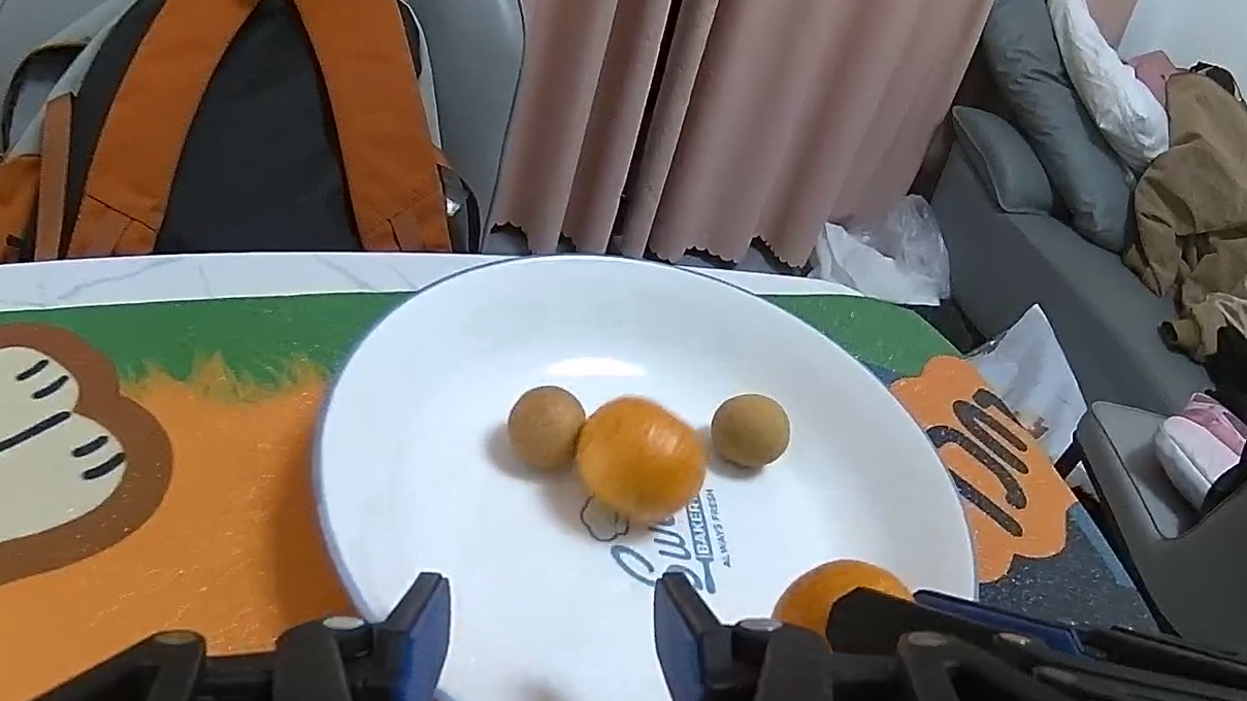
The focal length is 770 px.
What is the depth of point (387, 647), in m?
0.108
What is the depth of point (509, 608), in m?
0.209
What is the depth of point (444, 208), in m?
0.534
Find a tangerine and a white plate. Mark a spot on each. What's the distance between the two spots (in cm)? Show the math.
Tangerine: pixel (641, 458), depth ≈ 21.7 cm
White plate: pixel (554, 667), depth ≈ 19.7 cm
Gap in the image plane ≈ 6.0 cm
Depth gap = 21.7 − 19.7 = 2.0 cm
Distance = √(gap in the image plane² + depth gap²) = √(6.0² + 2.0²) = 6.3 cm
